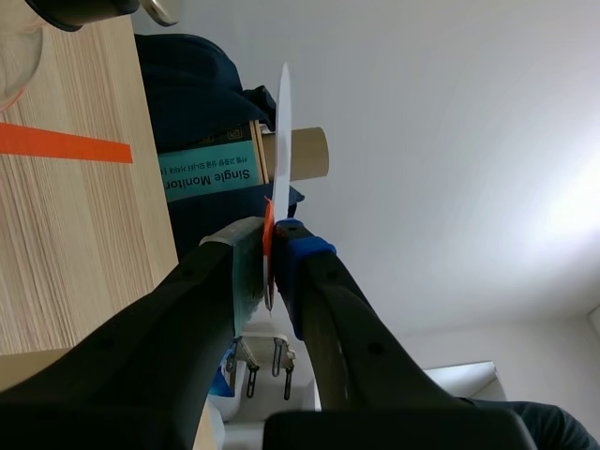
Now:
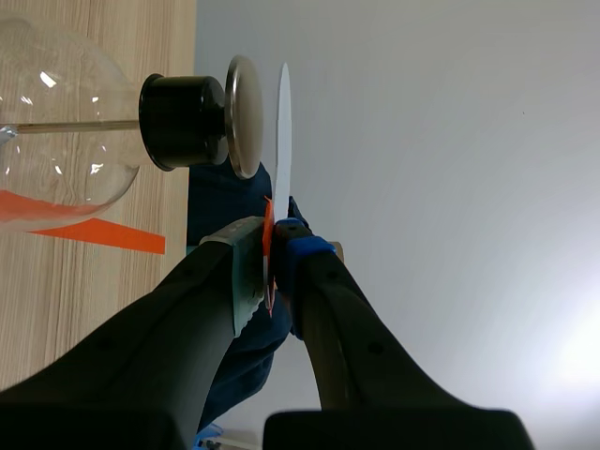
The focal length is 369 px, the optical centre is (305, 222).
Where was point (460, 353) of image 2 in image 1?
[453, 226]
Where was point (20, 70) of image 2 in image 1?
out of view
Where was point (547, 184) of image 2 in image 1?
[541, 36]
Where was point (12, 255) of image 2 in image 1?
out of view
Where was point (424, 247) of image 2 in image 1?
[411, 125]
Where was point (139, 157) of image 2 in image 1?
[19, 12]
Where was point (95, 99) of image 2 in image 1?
out of view
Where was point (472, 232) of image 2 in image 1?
[460, 103]
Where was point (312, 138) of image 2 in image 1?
[278, 16]
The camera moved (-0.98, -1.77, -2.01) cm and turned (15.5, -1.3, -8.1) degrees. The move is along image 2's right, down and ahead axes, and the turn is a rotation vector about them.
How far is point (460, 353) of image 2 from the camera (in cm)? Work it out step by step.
Match in image 1: (453, 226)
Lens distortion: small
With the camera's turn undone = (453, 226) rotated by (-15.5, 1.3, 8.1) degrees = (461, 352)
Shift in x = 461 − 460 = 1 px, too small to triangulate
Depth by eye ≈ 144.7 cm
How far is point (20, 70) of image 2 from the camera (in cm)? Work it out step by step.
Match in image 1: out of view, so can't triangulate
Depth by eye ≈ 13.0 cm
